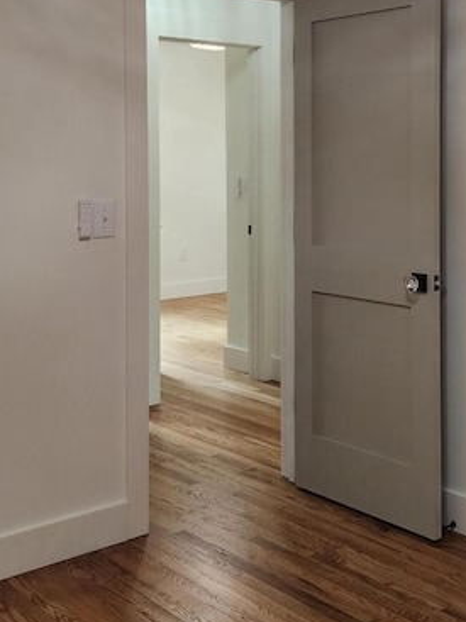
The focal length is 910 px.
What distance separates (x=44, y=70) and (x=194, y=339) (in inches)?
164

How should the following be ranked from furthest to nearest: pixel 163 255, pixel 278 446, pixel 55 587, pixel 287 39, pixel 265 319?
1. pixel 163 255
2. pixel 265 319
3. pixel 278 446
4. pixel 287 39
5. pixel 55 587

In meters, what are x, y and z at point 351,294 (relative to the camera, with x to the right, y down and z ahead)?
(0.47, -0.07, 3.61)

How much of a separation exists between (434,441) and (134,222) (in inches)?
52.9

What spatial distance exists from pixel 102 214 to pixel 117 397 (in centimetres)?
67

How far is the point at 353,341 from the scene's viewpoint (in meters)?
3.65

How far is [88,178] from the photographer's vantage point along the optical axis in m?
3.21

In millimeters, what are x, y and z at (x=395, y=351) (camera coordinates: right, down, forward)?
(616, 147, 3479)

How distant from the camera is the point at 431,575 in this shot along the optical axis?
3163 millimetres

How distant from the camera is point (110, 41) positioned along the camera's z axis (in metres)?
3.16

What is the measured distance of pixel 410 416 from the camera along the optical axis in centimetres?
345

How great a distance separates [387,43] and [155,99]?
6.78 feet

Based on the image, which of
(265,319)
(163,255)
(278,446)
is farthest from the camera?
(163,255)

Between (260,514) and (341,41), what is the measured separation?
188 centimetres

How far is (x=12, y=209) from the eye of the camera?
3059 mm

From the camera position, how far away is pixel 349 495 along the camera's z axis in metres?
3.74

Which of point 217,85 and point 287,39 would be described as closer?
point 287,39

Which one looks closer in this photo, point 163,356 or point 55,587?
point 55,587

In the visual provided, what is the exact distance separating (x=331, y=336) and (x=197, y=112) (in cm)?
569

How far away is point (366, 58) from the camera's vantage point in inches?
134

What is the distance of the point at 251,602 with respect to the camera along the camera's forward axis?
119 inches

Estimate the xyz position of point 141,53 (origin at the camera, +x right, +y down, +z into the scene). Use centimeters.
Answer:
(-33, -93, 323)

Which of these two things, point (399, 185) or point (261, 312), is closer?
point (399, 185)
